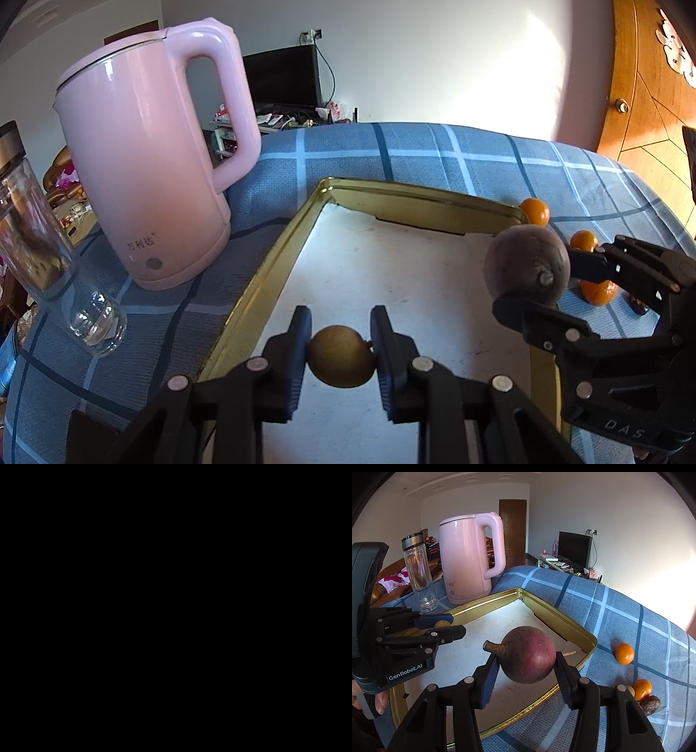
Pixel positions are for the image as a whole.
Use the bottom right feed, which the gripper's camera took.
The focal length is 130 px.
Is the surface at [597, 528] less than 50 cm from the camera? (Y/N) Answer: N
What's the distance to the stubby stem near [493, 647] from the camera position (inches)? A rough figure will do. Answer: 4 in
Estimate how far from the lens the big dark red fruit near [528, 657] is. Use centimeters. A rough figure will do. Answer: 9 cm
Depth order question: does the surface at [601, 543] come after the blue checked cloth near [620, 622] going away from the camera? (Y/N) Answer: Y
